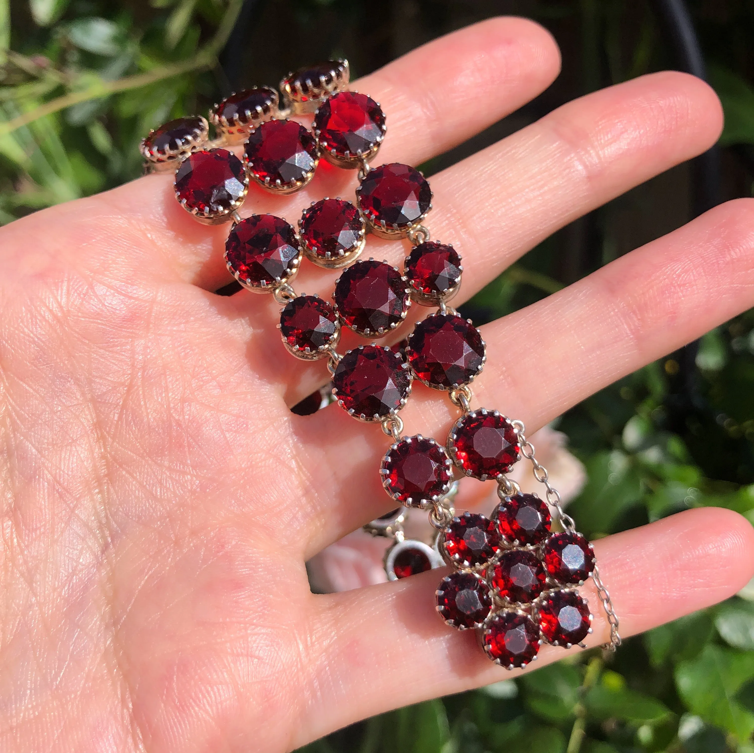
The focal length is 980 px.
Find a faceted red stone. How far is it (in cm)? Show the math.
Location: (371, 381)
Endpoints: (332, 377), (410, 386)
Size in pixels = √((410 - 332)² + (386 - 377)²) = 79 px
True size ≈ 1.2 cm
Distance = focal length × true size / size in pixels = 980 × 1.2 / 79 = 14.9 cm
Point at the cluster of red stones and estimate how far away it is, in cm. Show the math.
Location: (515, 579)
Endpoints: (476, 513), (553, 644)
Size in pixels = √((553 - 476)² + (644 - 513)²) = 152 px
True size ≈ 2.2 cm
Distance = focal length × true size / size in pixels = 980 × 2.2 / 152 = 14.2 cm
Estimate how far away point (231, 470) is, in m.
0.143
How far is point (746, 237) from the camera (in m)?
0.151
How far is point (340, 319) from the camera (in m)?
0.150
